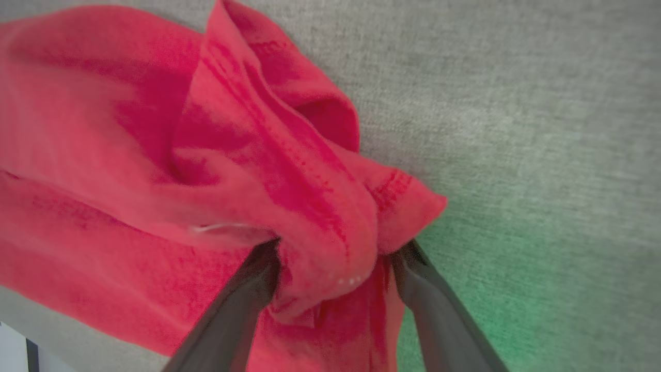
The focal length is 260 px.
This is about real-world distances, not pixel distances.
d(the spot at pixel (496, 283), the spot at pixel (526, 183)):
1.3 inches
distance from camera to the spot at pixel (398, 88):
3.3 inches
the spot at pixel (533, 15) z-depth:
2.8 inches
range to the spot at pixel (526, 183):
3.0 inches
